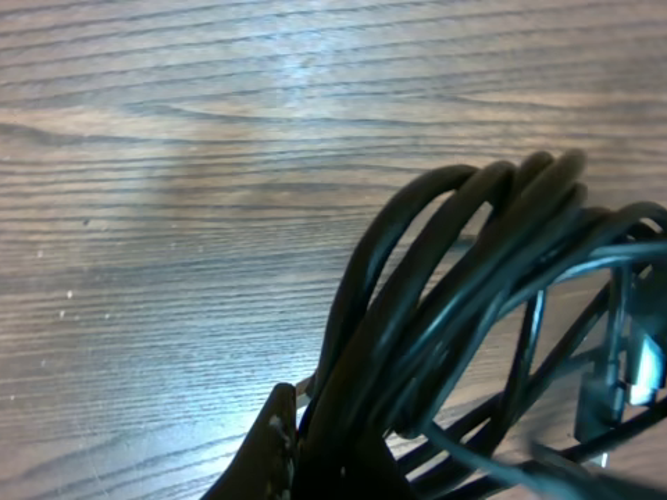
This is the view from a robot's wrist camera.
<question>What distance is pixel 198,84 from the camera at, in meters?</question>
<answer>about 0.198 meters</answer>
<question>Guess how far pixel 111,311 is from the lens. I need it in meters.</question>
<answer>about 0.217 meters</answer>
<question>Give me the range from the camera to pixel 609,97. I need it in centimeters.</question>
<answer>about 23.9 centimeters</answer>
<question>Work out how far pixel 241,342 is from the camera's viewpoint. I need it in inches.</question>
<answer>about 9.2 inches</answer>
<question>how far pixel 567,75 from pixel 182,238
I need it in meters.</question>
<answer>about 0.209 meters</answer>
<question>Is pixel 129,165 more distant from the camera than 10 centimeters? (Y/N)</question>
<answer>Y</answer>
